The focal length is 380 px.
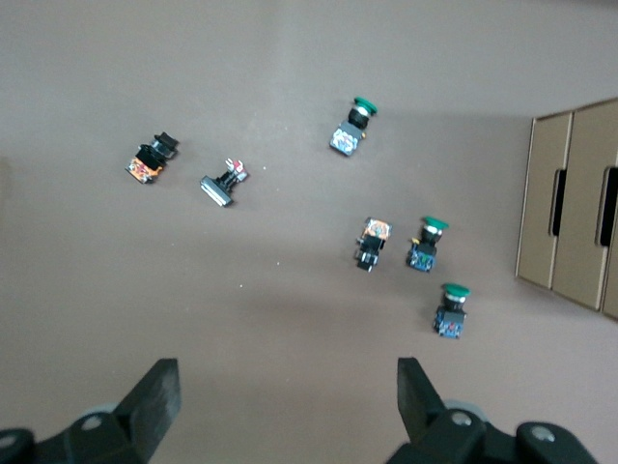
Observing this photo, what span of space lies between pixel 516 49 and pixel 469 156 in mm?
166

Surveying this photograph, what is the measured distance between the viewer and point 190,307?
1.913ft

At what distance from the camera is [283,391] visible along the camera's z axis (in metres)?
0.602

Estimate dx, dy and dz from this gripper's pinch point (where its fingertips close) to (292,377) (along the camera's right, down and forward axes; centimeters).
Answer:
(-2.0, 17.2, 43.6)

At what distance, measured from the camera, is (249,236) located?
570 mm

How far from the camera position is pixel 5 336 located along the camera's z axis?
0.584m

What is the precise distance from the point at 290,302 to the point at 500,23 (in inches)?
20.36

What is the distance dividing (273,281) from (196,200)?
0.558ft

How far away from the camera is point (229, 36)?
0.534m

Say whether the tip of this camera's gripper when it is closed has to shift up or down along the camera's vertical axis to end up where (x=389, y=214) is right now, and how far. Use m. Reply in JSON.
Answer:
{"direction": "up", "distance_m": 0.089}

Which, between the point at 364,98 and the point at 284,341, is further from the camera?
the point at 284,341

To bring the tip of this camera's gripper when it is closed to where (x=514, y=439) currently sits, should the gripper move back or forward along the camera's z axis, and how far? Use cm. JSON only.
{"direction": "back", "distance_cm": 6.2}

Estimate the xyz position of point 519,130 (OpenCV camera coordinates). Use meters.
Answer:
(0.312, -0.154, 0.558)

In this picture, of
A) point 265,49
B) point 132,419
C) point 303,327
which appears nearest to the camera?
point 132,419

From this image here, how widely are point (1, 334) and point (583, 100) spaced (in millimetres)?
965

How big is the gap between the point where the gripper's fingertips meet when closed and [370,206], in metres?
0.428

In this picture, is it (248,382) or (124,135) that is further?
(248,382)

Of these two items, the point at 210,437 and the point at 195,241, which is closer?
the point at 195,241

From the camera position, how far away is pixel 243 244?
57.2 centimetres

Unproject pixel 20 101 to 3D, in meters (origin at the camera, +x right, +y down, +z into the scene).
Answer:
(-0.424, -0.192, 0.540)

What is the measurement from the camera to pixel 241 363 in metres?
0.596

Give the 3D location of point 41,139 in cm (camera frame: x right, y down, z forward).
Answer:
(-40.0, -13.9, 54.7)

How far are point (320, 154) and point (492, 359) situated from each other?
1.410 ft

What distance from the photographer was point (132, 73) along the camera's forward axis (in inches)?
21.19

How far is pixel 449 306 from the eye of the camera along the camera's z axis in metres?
0.572

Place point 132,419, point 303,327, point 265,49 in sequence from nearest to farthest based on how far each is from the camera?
point 132,419, point 265,49, point 303,327

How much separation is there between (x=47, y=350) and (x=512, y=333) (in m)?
0.743
